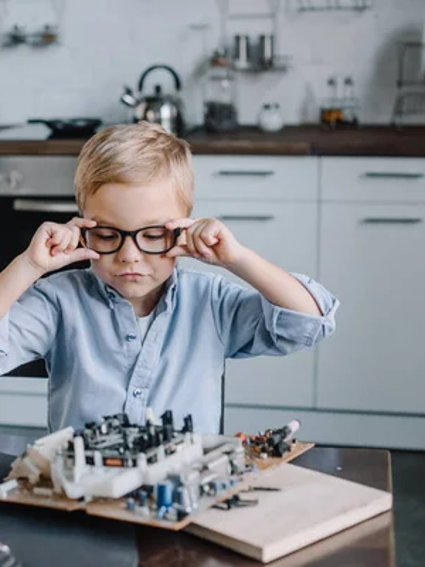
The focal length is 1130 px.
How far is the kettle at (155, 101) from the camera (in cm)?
385.4
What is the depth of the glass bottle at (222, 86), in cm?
405.9
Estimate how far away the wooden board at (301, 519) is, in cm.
109.5
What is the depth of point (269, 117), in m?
3.93
